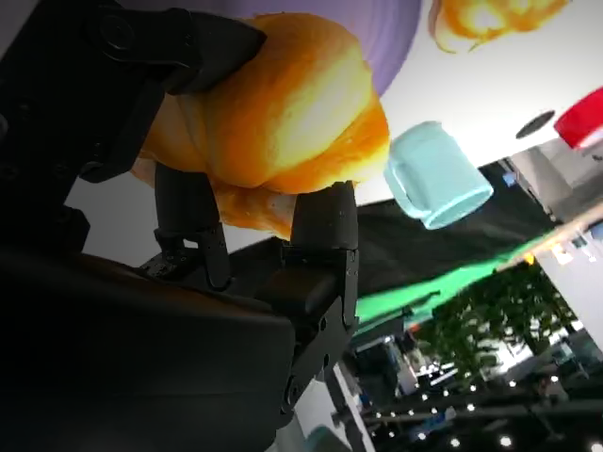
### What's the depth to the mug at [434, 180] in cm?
Roughly 36.6 centimeters

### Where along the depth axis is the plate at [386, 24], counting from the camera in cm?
Roughly 23.0 centimeters

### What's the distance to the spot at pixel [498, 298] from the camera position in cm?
Roughly 321.1 centimeters

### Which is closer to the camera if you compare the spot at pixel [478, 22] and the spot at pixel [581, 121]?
The spot at pixel [478, 22]

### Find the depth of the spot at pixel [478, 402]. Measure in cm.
Roughly 404.3 centimeters

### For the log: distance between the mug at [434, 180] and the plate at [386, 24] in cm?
Roughly 17.7 centimeters

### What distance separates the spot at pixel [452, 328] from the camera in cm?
Roughly 333.3 centimeters

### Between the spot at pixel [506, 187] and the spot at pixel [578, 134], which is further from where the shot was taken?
The spot at pixel [506, 187]

